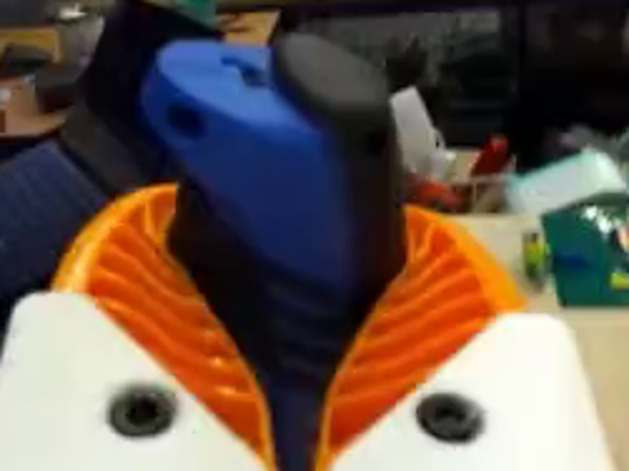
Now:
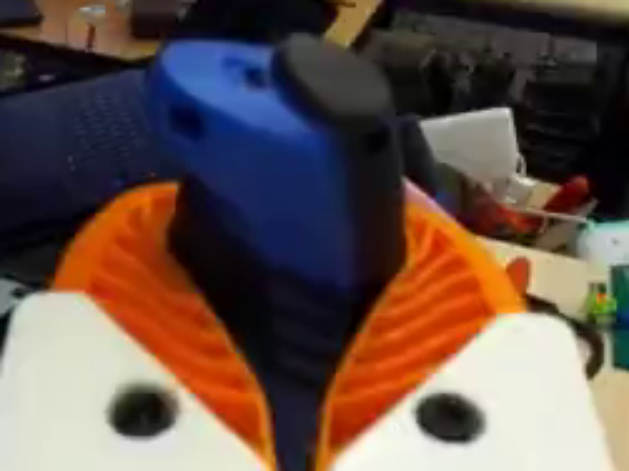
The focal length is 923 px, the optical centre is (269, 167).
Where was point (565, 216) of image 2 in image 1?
[491, 178]
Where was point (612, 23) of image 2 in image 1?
out of view
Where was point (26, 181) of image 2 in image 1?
out of view
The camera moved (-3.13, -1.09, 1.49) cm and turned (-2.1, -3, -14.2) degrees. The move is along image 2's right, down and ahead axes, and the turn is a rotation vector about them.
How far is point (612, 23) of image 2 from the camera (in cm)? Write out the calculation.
In image 1: out of view, so can't triangulate
Depth ≈ 203.7 cm
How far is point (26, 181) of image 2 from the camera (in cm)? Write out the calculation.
In image 1: out of view, so can't triangulate
Depth ≈ 101.6 cm
